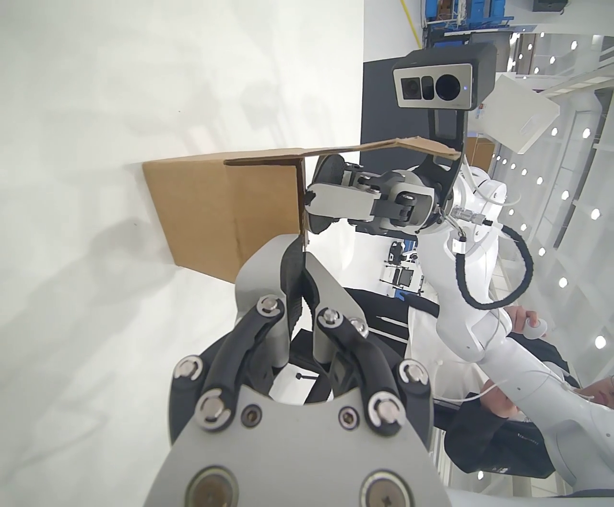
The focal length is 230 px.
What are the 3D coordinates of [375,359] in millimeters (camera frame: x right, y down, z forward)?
(24, 33, 72)

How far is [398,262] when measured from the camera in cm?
626.3

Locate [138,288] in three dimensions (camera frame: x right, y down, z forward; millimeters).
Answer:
(-118, 23, 164)

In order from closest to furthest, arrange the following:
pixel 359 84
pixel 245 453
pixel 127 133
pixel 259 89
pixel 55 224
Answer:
pixel 245 453
pixel 55 224
pixel 127 133
pixel 259 89
pixel 359 84

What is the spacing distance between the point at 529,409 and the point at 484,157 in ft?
3.014

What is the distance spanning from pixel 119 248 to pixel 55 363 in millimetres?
78

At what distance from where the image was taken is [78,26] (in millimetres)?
105

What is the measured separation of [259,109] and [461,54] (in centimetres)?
17.8

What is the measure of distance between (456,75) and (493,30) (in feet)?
26.042

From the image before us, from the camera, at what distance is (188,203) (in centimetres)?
14.6

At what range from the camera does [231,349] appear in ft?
0.240

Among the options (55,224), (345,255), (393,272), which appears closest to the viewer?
(55,224)

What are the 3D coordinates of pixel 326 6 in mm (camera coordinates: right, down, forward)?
(37, -350, 296)

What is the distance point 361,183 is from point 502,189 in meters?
0.212

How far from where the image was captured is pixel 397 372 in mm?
72

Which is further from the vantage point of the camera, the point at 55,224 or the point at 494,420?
the point at 494,420

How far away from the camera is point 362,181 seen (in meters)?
0.170

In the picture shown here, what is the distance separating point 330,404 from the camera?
61 mm

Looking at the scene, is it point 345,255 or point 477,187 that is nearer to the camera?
point 477,187

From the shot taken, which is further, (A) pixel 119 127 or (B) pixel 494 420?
(B) pixel 494 420

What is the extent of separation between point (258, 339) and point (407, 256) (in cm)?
691.4

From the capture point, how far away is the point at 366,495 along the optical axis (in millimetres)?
45

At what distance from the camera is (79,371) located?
0.138 meters
